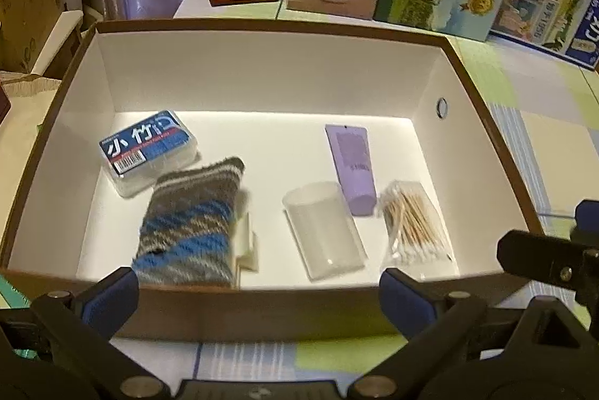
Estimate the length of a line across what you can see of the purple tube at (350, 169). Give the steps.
Actual size ≈ 3.3 cm
Edges: (336, 172), (371, 167)
Size in the image = sqrt((371 - 336)^2 + (172 - 167)^2) = 35 px
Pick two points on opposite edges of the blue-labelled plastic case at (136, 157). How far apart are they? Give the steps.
Actual size ≈ 8.4 cm
Edges: (107, 173), (189, 130)
Size in the image = sqrt((189 - 107)^2 + (173 - 130)^2) = 93 px
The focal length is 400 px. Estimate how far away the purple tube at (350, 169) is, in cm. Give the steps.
Distance from the camera = focal length * actual size / size in the image = 400 * 3.3 / 35 = 37.7 cm
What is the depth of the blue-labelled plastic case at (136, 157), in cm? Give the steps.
Distance from the camera = focal length * actual size / size in the image = 400 * 8.4 / 93 = 36.1 cm
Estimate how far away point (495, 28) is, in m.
0.569
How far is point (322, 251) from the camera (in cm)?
31.9
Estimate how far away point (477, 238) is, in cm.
29.7
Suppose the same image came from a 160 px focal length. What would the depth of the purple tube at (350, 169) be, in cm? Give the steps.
Distance from the camera = focal length * actual size / size in the image = 160 * 3.3 / 35 = 15.1 cm
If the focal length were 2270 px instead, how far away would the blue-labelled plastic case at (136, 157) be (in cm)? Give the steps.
Distance from the camera = focal length * actual size / size in the image = 2270 * 8.4 / 93 = 205.0 cm
